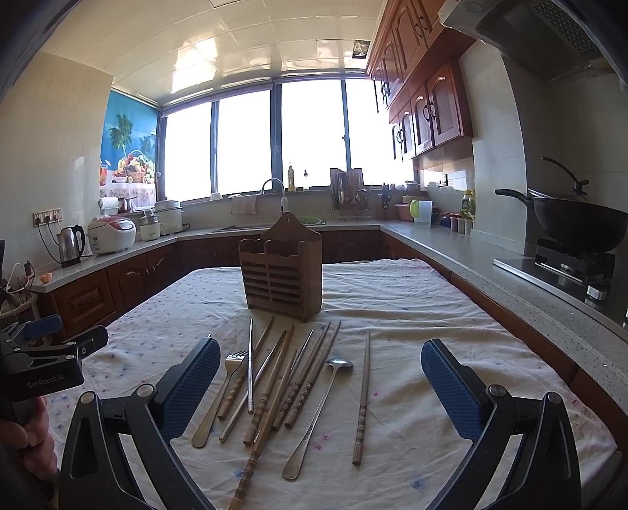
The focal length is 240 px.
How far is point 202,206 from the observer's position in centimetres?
204.5

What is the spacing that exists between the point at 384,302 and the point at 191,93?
2813 millimetres

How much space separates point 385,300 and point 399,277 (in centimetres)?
16.3

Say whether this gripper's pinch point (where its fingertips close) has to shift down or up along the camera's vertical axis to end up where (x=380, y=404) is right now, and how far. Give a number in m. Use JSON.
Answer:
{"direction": "down", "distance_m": 0.103}

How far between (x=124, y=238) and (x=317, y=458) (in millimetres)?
1503

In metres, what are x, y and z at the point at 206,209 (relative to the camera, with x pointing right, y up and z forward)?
(-1.053, 0.560, 2.047)

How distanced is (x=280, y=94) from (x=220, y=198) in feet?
3.916

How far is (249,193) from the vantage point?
2147 mm

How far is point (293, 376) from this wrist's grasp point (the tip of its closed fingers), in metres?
0.174

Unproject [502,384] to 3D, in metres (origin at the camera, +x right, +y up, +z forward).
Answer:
(0.217, -0.136, 0.200)

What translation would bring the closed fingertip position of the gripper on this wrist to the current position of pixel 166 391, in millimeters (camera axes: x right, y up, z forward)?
(-52, -4, -68)

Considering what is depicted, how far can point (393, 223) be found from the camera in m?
1.612

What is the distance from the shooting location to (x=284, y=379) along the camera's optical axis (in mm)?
262

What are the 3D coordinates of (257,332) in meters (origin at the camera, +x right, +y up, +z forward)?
(-0.102, -0.103, 0.382)

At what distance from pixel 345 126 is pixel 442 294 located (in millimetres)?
2044

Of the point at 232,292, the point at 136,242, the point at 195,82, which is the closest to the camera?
the point at 232,292

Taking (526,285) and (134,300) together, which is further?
(134,300)

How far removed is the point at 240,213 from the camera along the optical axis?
201.4cm

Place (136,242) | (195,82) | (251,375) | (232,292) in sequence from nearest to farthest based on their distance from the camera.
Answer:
(251,375)
(232,292)
(136,242)
(195,82)

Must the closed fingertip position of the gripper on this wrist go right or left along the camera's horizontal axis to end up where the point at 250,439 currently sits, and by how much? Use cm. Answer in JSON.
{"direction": "left", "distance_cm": 6.3}

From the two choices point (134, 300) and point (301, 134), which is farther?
point (301, 134)

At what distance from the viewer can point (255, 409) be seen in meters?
0.217

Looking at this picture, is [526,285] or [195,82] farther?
[195,82]

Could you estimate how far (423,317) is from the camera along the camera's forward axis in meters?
0.390

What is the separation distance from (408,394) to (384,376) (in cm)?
4.2

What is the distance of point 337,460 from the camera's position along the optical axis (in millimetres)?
155

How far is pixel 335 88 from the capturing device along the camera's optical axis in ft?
6.150
